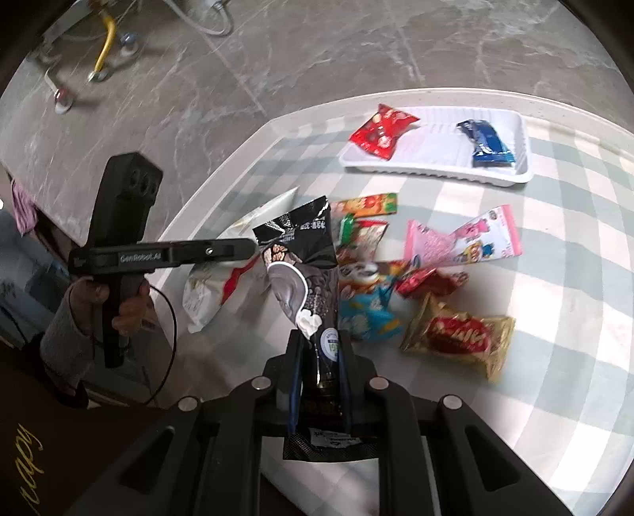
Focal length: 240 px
<question>Is the spot at (371, 106) further back in the scene than the panda bag at pixel (368, 313)? (Y/N)</question>
<answer>Y</answer>
<question>The gold-red packet at pixel (459, 337): more than 90 mm from the lens or not? (Y/N)</question>
<answer>Y</answer>
<question>Which one is more distant from the lens: the spot at (405, 276) or the black snack bag at pixel (305, 270)?</question>
<answer>It's the spot at (405, 276).</answer>
